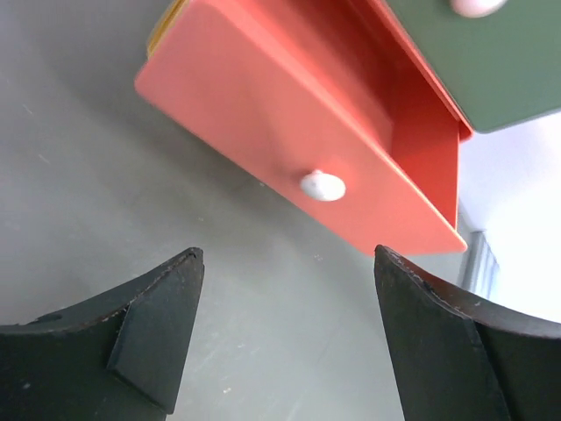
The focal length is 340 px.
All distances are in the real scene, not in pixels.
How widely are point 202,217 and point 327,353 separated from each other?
0.162 m

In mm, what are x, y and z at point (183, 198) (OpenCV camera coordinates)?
(-70, -9, 236)

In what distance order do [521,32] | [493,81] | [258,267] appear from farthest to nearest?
1. [258,267]
2. [493,81]
3. [521,32]

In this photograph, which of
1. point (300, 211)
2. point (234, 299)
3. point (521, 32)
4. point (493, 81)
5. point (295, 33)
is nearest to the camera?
point (521, 32)

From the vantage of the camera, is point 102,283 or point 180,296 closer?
point 180,296

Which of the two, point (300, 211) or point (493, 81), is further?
point (300, 211)

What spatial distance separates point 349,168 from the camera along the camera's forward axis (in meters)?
0.156

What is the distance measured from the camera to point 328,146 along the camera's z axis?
147 millimetres

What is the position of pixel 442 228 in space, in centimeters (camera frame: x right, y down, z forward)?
(8.2, 0.9, 17.8)

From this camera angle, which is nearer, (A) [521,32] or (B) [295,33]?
(A) [521,32]

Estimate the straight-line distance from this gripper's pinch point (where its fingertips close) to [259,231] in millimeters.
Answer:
127

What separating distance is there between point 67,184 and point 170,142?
0.072m

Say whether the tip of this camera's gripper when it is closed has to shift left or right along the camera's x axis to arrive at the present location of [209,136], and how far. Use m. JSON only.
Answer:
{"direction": "left", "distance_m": 0.037}

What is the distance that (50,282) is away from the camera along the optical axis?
0.174 meters

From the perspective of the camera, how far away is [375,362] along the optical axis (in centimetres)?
33.8

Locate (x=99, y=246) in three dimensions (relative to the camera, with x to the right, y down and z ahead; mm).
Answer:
(-105, 20, 193)

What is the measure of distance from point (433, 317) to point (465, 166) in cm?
57.8

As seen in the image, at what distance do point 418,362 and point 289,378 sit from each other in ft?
0.623

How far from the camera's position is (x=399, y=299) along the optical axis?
11.3 centimetres

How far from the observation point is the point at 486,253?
2.044 feet

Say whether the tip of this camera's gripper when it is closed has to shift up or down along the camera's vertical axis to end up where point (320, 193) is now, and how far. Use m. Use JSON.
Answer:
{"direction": "up", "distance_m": 0.028}

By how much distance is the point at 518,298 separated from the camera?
0.684 metres

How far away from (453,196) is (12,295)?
24.7cm

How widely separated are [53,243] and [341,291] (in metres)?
0.237

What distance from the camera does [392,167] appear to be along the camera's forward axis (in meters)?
0.149

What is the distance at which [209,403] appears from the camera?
216 millimetres

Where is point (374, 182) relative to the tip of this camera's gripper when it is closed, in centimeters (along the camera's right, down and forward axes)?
(4.1, -3.2, 1.1)
